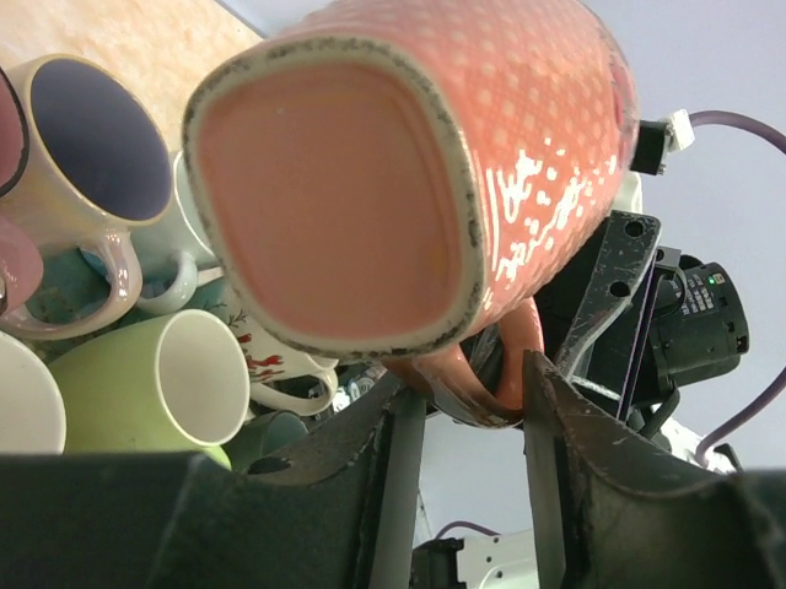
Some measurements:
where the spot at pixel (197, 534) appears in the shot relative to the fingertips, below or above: below
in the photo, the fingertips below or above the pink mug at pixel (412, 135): below
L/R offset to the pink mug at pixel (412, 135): 0.8 cm to the left
